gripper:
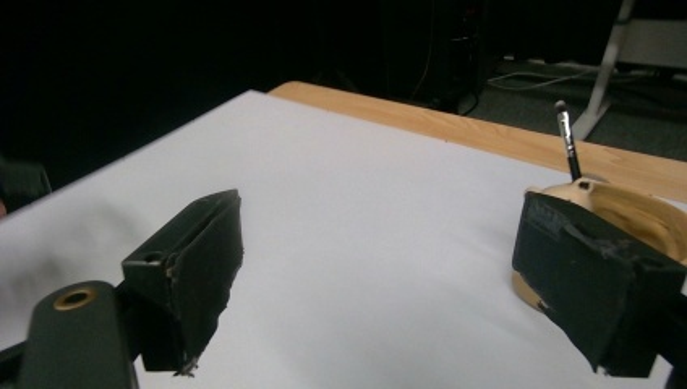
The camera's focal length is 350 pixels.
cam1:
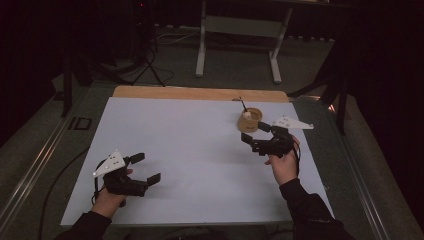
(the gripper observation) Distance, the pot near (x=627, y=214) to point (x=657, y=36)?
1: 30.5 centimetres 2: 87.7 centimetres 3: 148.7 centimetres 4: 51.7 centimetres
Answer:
3
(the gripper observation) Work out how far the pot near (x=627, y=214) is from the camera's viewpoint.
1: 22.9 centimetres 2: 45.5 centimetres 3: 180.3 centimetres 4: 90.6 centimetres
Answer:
1
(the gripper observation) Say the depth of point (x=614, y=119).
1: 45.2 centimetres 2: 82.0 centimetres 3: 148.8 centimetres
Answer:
3
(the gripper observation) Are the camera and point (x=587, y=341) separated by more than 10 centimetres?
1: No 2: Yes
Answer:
1
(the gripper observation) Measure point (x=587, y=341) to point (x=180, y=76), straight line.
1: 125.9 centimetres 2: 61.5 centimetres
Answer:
1
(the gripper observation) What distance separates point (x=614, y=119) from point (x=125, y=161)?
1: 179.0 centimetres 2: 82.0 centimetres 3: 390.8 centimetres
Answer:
1
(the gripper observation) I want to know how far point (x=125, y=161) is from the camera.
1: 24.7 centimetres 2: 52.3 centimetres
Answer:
2
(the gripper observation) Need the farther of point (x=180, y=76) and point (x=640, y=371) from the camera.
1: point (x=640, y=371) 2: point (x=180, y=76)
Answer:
2
